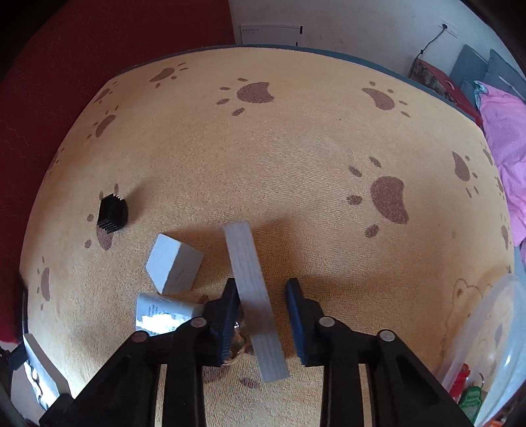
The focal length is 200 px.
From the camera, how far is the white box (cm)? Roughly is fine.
9 centimetres
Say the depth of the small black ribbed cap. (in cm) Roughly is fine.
13 centimetres
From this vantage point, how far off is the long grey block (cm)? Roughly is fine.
10 centimetres
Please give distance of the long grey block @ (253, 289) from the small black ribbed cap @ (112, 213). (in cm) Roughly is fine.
13 centimetres
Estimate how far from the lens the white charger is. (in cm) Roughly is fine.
11 centimetres
